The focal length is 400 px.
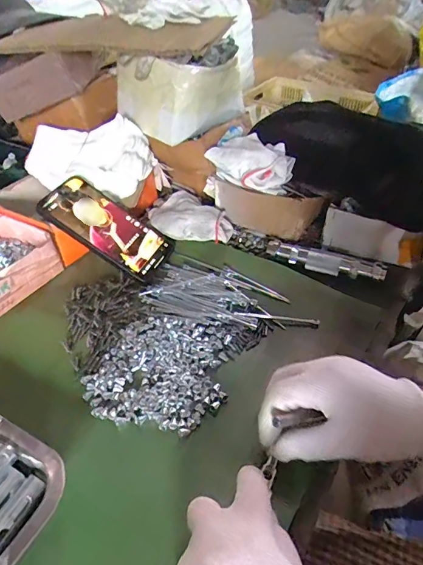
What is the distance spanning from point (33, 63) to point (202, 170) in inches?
9.42

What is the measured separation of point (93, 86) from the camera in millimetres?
553

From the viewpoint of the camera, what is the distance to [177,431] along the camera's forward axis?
0.344 m

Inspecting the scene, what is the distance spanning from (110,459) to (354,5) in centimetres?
227.1

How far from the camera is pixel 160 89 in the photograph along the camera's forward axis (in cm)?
48.1

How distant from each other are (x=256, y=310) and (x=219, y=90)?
0.277 m

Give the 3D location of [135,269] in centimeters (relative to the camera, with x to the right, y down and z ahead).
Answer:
(-8.9, -1.5, 47.5)

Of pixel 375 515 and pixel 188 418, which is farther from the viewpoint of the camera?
pixel 375 515

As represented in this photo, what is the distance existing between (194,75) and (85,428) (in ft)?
1.261

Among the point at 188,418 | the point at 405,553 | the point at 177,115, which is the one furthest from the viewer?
the point at 177,115

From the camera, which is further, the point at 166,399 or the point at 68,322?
the point at 68,322

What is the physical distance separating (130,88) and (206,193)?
167 mm

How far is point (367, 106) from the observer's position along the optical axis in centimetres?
131.1

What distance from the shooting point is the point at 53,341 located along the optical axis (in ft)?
1.366

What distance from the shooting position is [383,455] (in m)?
0.281

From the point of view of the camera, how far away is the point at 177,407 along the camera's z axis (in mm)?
357

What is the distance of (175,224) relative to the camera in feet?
1.677

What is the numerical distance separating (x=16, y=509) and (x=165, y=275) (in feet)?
0.900

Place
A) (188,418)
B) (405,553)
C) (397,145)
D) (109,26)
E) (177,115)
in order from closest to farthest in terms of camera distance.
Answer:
(188,418) → (405,553) → (397,145) → (177,115) → (109,26)

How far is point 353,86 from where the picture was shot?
1351 millimetres

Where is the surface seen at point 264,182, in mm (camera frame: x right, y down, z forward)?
(63, -119, 479)

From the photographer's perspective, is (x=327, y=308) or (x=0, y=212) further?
(x=0, y=212)

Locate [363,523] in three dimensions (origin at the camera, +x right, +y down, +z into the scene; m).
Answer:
(0.180, 0.285, 0.475)
